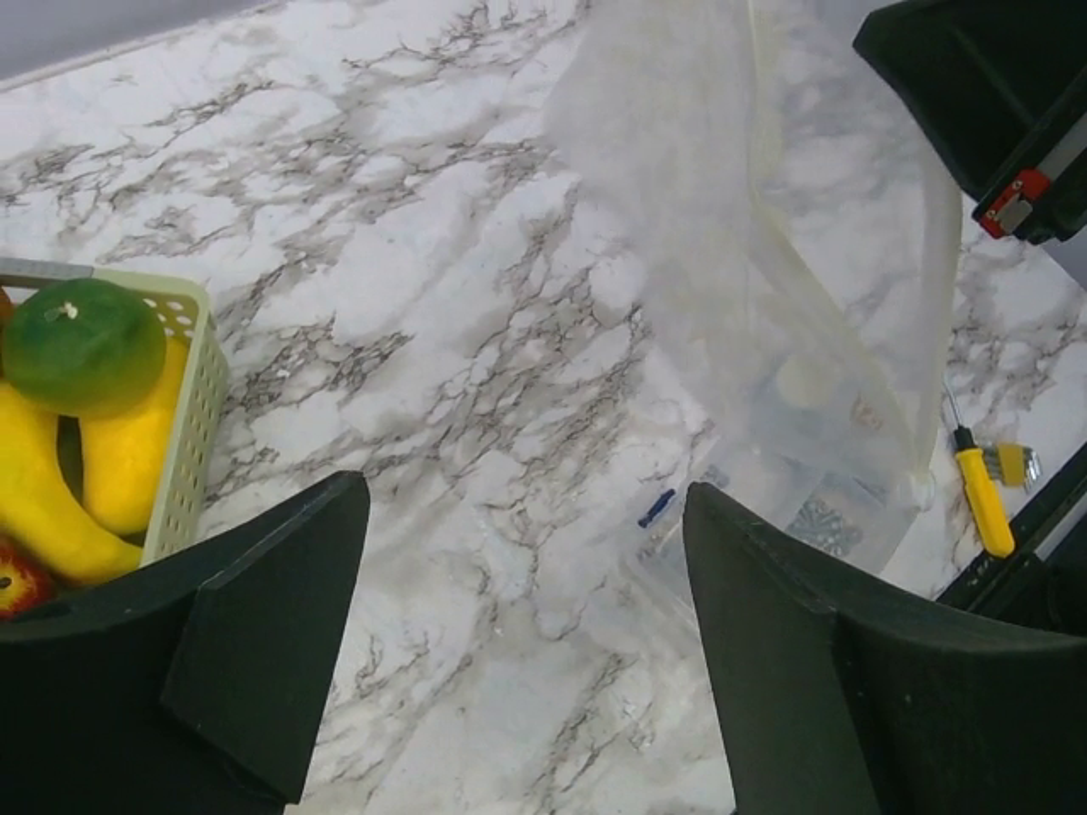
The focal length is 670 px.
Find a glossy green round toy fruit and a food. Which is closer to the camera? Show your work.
Glossy green round toy fruit: at (85, 343), depth ≈ 32.4 cm
Food: at (126, 445), depth ≈ 36.2 cm
Depths: 32.4 < 36.2
Answer: glossy green round toy fruit
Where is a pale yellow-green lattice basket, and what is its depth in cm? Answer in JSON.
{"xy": [182, 306], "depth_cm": 38.1}
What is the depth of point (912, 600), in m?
0.083
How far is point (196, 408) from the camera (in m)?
0.377
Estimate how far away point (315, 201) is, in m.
0.503
